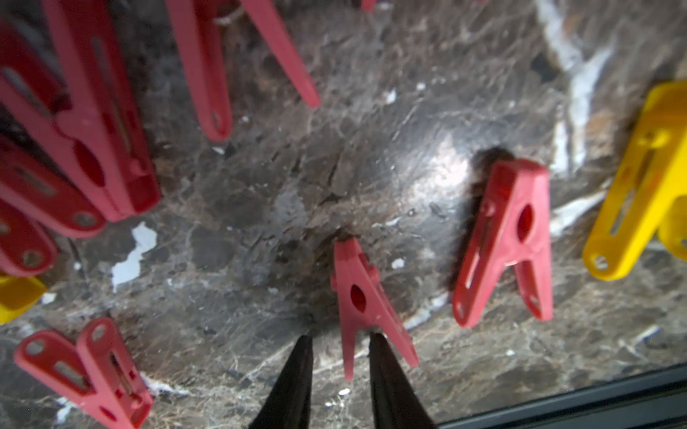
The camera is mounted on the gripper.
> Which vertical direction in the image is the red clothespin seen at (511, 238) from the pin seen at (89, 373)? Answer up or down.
up
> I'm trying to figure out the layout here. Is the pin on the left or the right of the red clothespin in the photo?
left
